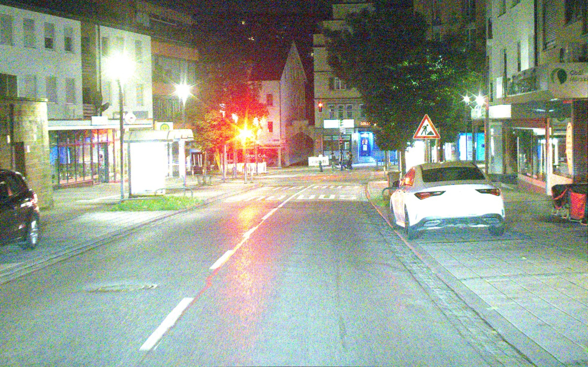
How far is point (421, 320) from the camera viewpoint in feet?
34.7

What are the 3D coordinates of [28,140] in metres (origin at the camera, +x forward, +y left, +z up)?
(31.73, 7.97, 1.18)

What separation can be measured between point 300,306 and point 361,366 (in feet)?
10.4

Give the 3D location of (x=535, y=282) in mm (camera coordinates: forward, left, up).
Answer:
(13219, -3062, -1288)

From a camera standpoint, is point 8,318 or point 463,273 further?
point 463,273

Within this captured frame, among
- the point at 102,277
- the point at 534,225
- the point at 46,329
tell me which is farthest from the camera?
the point at 534,225

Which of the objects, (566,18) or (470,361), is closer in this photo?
(470,361)

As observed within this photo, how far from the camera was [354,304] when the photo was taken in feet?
38.2

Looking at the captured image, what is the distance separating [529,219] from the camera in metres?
25.5

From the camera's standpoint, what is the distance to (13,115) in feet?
99.5

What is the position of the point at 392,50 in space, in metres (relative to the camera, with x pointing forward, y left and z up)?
(33.69, -3.23, 4.15)

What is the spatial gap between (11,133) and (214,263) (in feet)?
51.3

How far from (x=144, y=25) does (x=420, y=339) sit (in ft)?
219

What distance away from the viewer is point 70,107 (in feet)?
195

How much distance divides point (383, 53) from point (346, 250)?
16167mm

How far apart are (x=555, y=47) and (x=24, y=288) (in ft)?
79.2

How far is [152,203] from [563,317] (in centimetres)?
2597

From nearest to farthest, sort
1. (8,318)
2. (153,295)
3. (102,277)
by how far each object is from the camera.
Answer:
1. (8,318)
2. (153,295)
3. (102,277)

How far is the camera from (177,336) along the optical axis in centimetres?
934

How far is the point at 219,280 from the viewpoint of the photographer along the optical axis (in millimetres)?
13651

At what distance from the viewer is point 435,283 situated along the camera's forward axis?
1389cm

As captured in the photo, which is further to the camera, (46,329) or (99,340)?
(46,329)

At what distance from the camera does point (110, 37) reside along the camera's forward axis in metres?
64.8
